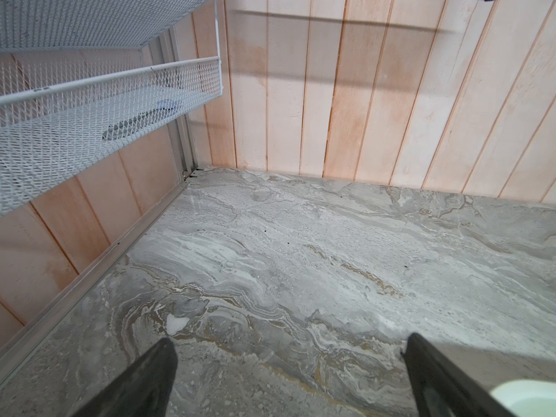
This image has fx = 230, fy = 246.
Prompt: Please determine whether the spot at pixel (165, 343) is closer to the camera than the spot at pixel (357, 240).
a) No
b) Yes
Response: b

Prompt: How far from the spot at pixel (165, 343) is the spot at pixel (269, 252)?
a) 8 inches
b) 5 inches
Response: a

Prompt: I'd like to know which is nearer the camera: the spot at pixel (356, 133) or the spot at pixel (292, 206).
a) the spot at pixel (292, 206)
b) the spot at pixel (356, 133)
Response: a

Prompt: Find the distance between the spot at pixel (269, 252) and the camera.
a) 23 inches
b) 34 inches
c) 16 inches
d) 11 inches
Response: d

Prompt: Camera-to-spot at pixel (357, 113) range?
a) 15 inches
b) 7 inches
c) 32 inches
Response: a

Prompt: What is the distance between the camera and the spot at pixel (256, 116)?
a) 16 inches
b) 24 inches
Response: a

